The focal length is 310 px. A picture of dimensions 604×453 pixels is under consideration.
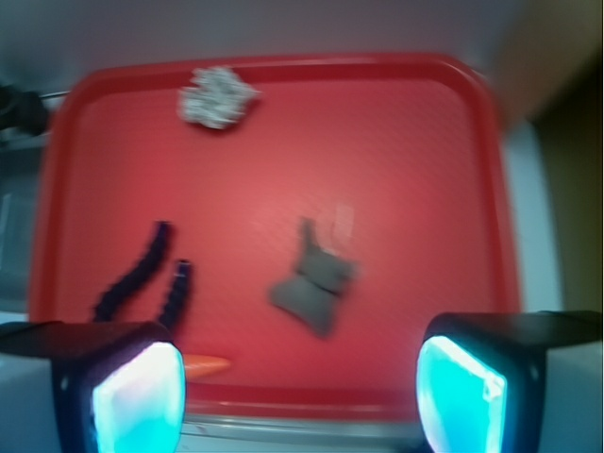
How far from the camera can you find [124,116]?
30.7cm

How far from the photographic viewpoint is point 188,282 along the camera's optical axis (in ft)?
0.87

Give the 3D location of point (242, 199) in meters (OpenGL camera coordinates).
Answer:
(-0.040, 0.028, -0.281)

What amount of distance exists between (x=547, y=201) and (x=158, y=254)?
35.2cm

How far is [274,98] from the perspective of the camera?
11.59 inches

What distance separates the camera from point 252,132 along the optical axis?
0.29 meters

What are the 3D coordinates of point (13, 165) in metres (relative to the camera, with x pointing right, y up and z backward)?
(-0.303, 0.073, -0.319)

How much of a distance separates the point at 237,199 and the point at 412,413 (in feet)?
0.75

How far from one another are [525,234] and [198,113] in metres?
0.32

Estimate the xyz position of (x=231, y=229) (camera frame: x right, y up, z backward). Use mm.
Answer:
(-49, 1, -277)

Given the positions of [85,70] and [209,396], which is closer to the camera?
[209,396]

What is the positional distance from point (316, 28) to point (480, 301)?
27.5 centimetres

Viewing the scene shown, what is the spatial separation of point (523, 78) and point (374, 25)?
13.6 cm

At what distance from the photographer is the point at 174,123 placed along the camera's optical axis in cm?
30.0

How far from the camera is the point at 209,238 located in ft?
0.91

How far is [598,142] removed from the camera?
21.2 centimetres

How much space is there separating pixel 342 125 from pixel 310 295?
15.5 cm

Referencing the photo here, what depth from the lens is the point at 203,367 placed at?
0.24 meters

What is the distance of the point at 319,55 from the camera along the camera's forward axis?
290mm
